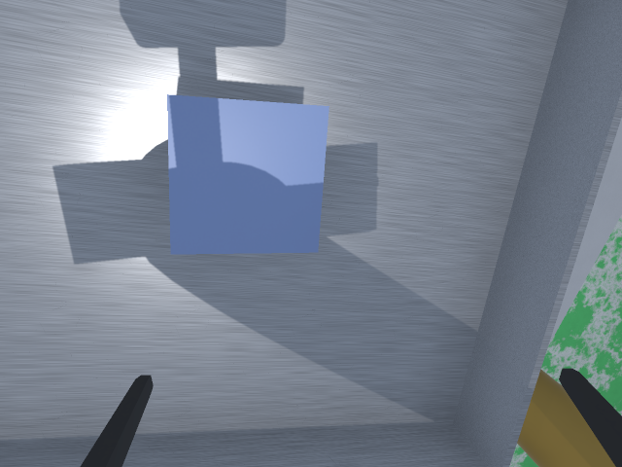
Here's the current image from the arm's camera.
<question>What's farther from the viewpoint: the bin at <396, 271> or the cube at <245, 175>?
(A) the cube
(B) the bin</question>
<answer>(B) the bin</answer>
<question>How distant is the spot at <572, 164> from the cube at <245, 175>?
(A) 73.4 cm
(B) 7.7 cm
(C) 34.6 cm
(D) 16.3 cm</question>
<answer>(D) 16.3 cm</answer>
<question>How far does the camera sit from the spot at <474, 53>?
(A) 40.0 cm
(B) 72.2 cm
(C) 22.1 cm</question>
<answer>(C) 22.1 cm</answer>
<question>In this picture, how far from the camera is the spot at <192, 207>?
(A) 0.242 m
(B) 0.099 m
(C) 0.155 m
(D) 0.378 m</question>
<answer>(C) 0.155 m</answer>
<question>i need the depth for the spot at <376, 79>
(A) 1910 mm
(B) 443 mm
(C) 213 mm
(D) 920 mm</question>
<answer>(C) 213 mm</answer>
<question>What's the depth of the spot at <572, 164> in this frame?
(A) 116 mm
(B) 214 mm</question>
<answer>(B) 214 mm</answer>
